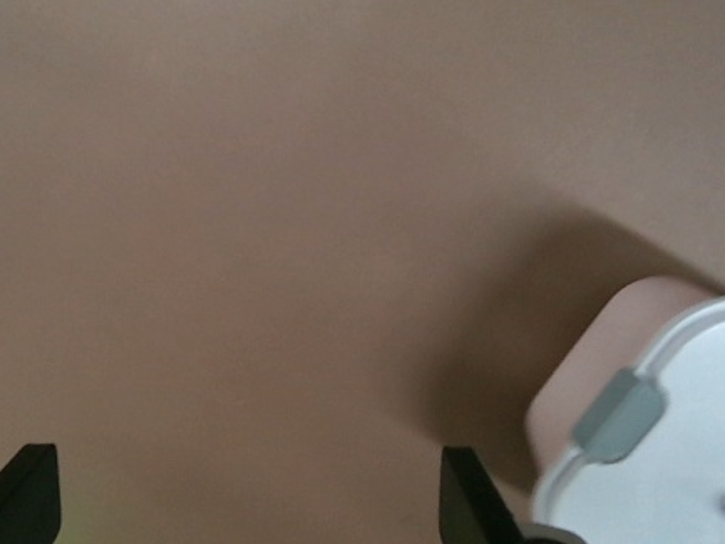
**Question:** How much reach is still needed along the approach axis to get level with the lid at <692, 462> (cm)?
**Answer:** 26.0

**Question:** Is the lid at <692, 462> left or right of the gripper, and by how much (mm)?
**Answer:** right by 280

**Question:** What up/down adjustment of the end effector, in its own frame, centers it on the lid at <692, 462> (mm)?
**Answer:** down by 113

